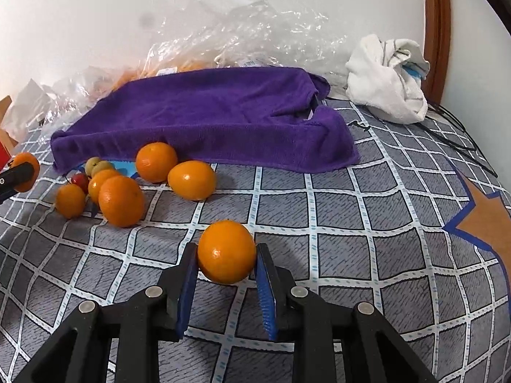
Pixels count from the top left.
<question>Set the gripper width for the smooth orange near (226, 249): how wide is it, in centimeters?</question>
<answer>Roughly 2.8 cm.</answer>
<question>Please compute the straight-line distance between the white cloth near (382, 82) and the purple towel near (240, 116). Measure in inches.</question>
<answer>Just about 7.7 in.</answer>
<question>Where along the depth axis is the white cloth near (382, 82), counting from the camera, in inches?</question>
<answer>It's about 8.3 in away.</answer>
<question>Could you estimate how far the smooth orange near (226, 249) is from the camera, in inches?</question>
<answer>Looks like 3.9 in.</answer>
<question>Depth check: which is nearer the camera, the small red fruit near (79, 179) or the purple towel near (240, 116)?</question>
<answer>That's the small red fruit.</answer>
